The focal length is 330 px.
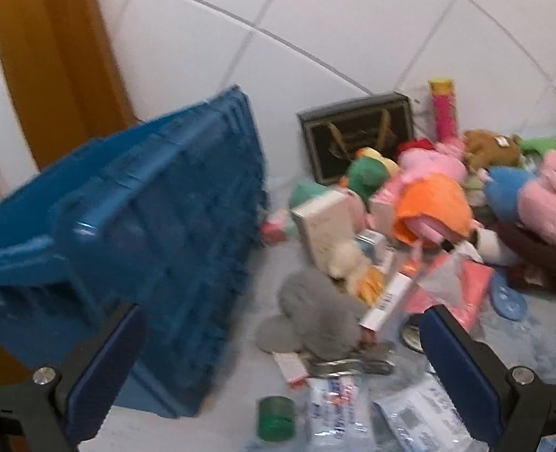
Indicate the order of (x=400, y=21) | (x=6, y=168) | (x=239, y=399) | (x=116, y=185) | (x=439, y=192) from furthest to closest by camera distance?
(x=6, y=168) > (x=400, y=21) > (x=439, y=192) > (x=239, y=399) > (x=116, y=185)

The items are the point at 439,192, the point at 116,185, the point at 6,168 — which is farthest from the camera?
the point at 6,168

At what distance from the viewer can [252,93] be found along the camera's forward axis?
885 millimetres

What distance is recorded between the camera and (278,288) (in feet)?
1.799

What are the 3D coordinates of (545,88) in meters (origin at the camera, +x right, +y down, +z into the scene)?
(0.857, -0.428, 0.725)

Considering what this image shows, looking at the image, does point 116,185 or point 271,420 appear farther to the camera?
point 271,420

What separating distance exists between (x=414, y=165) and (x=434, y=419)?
395mm

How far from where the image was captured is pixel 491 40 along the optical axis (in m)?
0.696

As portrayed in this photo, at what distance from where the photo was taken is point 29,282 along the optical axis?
0.659 ft

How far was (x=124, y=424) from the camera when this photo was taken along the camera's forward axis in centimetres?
36.6

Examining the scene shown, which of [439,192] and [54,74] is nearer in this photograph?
[439,192]

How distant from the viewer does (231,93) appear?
60.0 centimetres

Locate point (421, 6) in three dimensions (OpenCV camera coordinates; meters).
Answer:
(0.392, -0.595, 0.690)

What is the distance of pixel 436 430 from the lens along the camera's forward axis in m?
0.251

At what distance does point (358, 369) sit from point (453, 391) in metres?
0.285

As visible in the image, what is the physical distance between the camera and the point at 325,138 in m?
0.766

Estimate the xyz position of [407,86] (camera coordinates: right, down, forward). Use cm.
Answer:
(36.6, -39.0, 81.7)

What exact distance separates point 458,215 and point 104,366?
1.556ft

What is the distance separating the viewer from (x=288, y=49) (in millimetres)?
810

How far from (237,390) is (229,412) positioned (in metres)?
0.034

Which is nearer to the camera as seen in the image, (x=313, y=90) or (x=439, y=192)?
(x=439, y=192)

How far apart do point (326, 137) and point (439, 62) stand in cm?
41.7

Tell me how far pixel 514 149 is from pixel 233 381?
0.640 m
